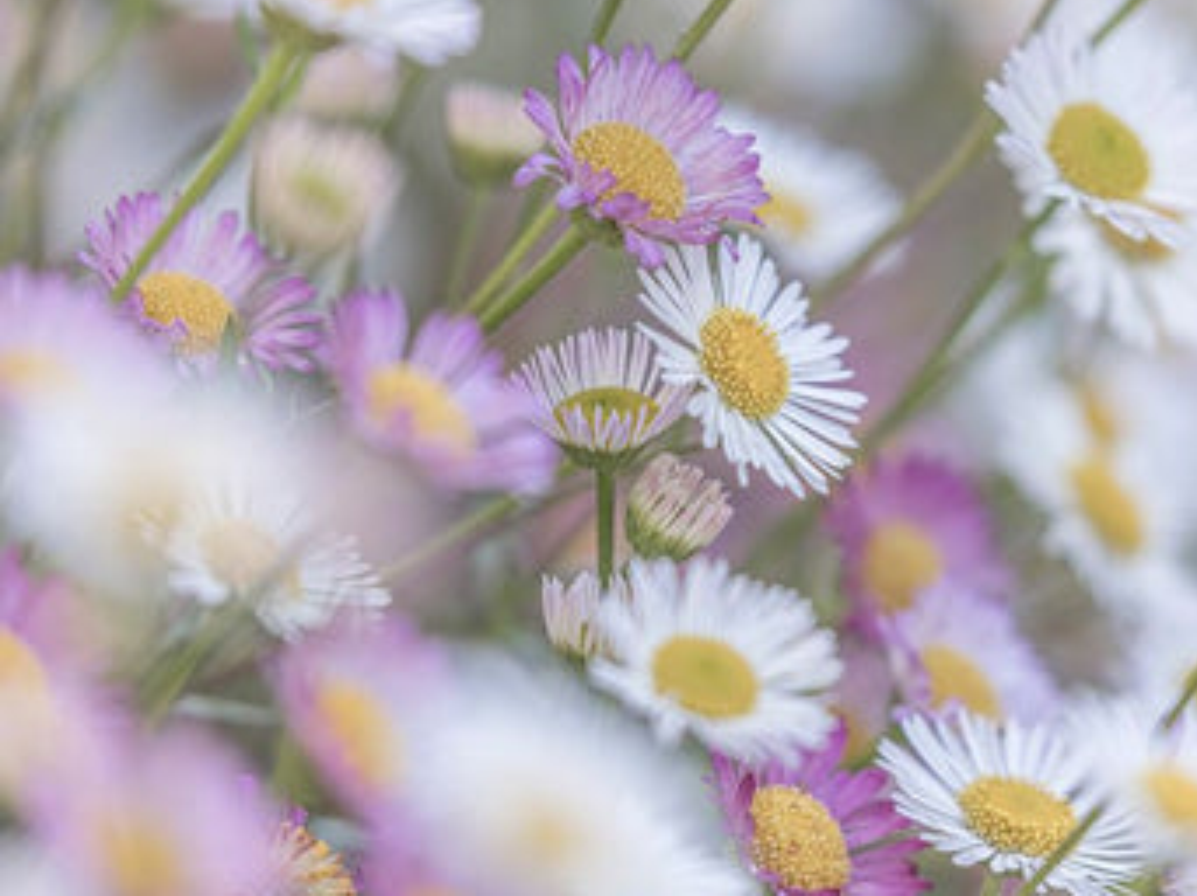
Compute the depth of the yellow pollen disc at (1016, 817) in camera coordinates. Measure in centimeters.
Around 26.2 centimeters.
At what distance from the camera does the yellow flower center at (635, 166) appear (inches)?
Looks like 10.2 inches.
